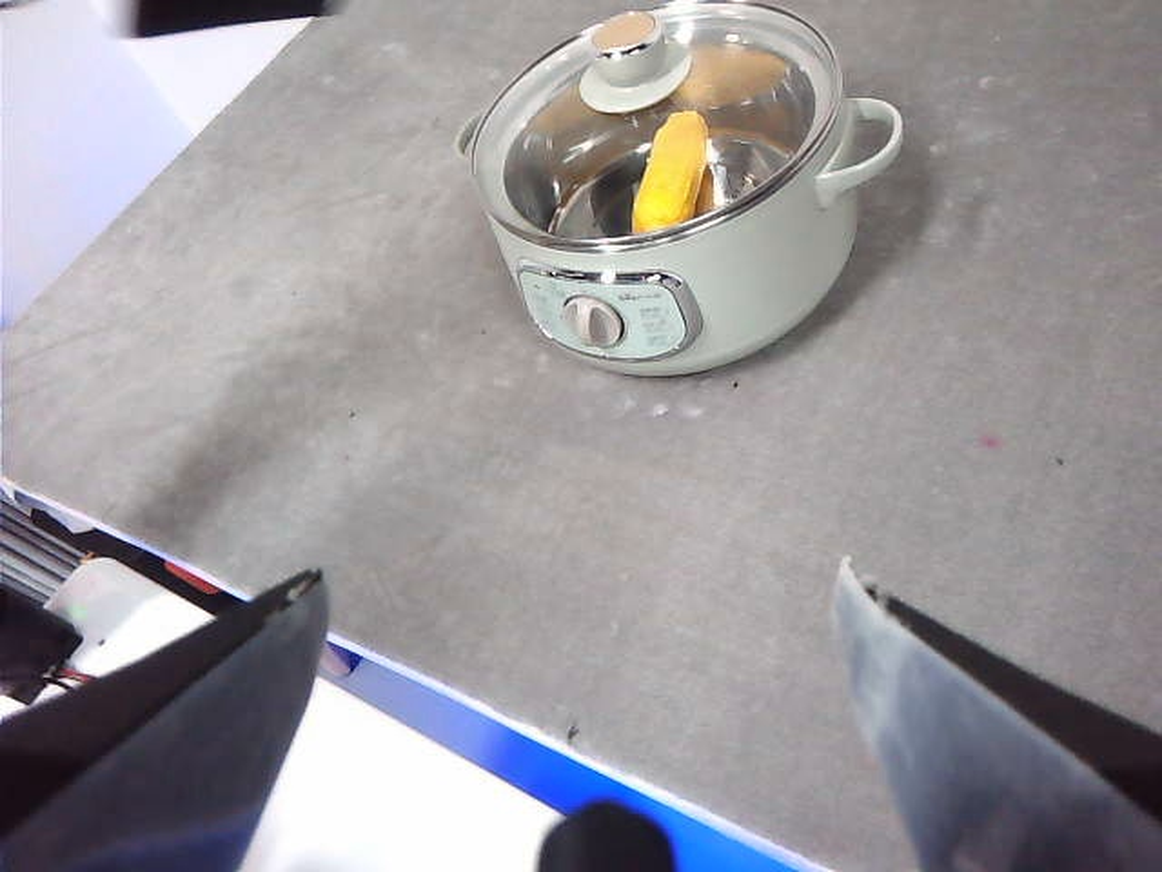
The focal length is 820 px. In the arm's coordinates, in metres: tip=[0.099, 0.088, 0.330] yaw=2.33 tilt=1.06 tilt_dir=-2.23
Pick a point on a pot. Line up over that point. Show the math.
Pot: at (783, 275)
Where the gripper would land: below the picture
Gap right in the picture ≈ 0.057 m
Gap up in the picture ≈ 0.321 m
Picture right, in the arm's axes = (cos(yaw), sin(yaw)) = (cos(2.33), sin(2.33)) = (-0.688, 0.725)
Picture up, in the arm's axes = (-sin(yaw), cos(yaw)) = (-0.725, -0.688)
Move = gap right × picture right + gap up × picture up = 0.057 × (-0.688, 0.725) + 0.321 × (-0.725, -0.688) = (-0.272, -0.180) m
Goal = tip + move = (0.099, 0.088) + (-0.272, -0.180) = (-0.173, -0.092) m
Distance to move = √((-0.272)² + (-0.180)²) = 0.326 m
Lined up already (within 0.02 m)? 0.326 ≥ 0.02, so no
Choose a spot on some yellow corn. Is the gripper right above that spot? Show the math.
Yellow corn: at (674, 169)
Where the gripper would land: below the picture
Gap right in the picture ≈ 0.001 m
Gap up in the picture ≈ 0.381 m
Picture right, in the arm's axes = (cos(yaw), sin(yaw)) = (cos(2.33), sin(2.33)) = (-0.688, 0.725)
Picture up, in the arm's axes = (-sin(yaw), cos(yaw)) = (-0.725, -0.688)
Move = gap right × picture right + gap up × picture up = 0.001 × (-0.688, 0.725) + 0.381 × (-0.725, -0.688) = (-0.277, -0.261) m
Goal = tip + move = (0.099, 0.088) + (-0.277, -0.261) = (-0.178, -0.173) m
Distance to move = √((-0.277)² + (-0.261)²) = 0.381 m
Lined up (within 0.02 m)? 0.381 ≥ 0.02, so no
